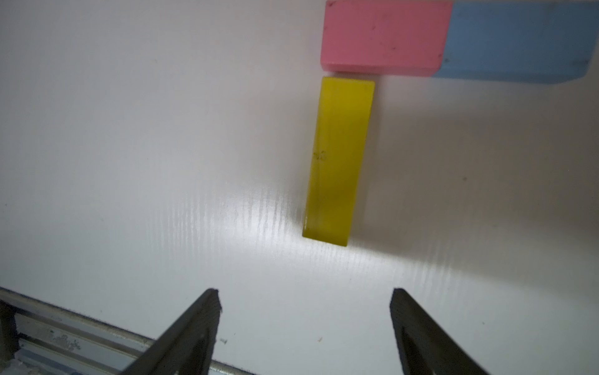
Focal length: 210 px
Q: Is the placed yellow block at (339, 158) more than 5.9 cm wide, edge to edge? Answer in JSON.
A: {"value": false}
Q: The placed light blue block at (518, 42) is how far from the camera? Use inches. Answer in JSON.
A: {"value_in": 3.9}
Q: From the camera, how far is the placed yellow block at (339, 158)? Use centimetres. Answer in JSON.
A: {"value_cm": 12.2}
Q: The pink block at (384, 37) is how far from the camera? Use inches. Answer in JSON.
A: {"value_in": 4.2}
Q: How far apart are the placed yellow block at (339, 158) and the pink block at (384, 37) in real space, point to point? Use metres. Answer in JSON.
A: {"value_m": 0.061}
